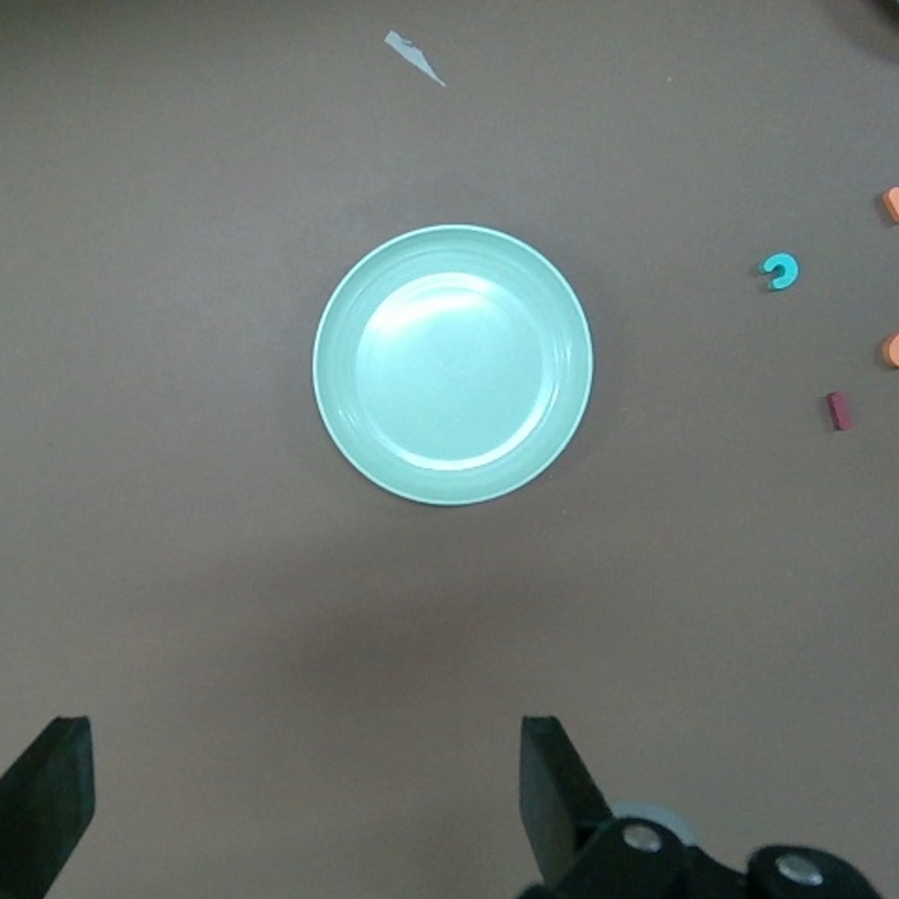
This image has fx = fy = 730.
forward gripper travel left to the green plate located at x=454, y=354: 37.8 centimeters
sideways and up-down TCP shift to the green plate located at x=454, y=354: 8.3 centimeters right; 10.5 centimeters up
